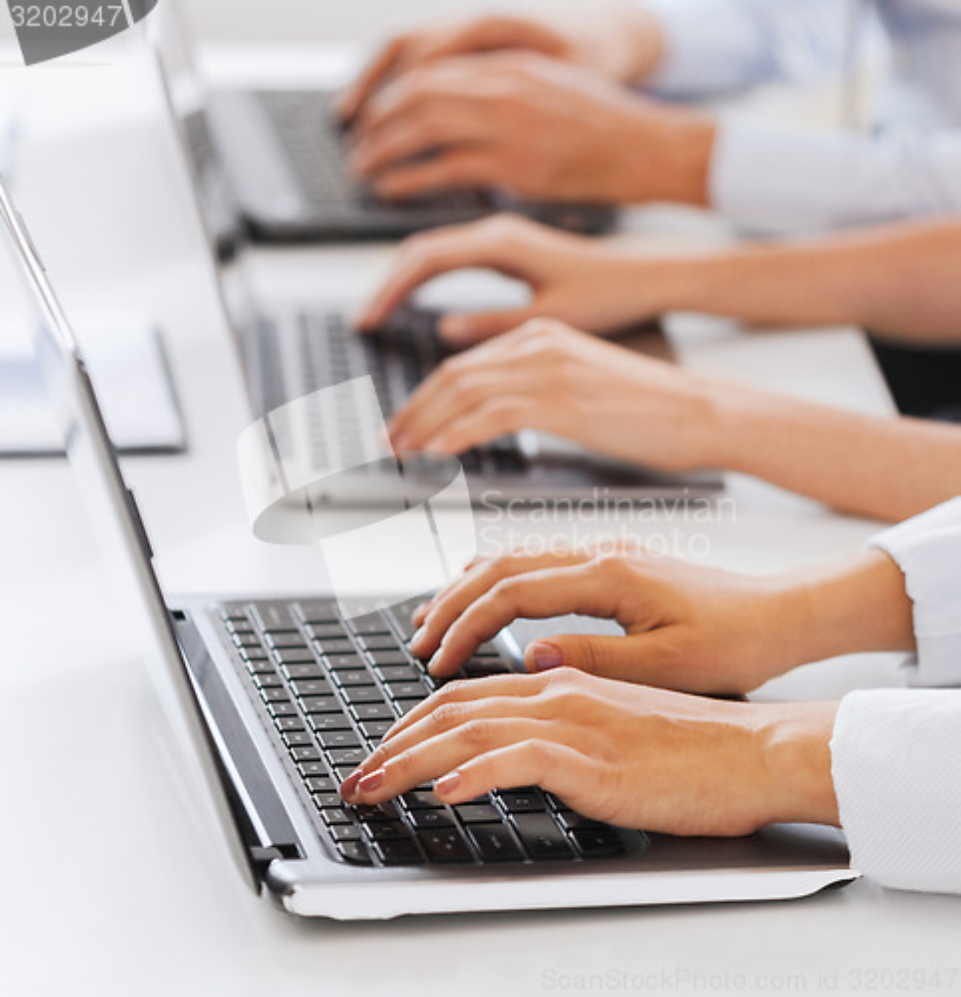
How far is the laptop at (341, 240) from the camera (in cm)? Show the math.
Edges: (161, 34), (717, 496)
Actual span ≈ 38.3 cm
Apparent span = √((717 − 161)² + (496 − 34)²) = 723 px
Focal length ≈ 3770 px
Distance = focal length × actual span ÷ apparent span = 3770 × 38.3 ÷ 723 = 199.7 cm
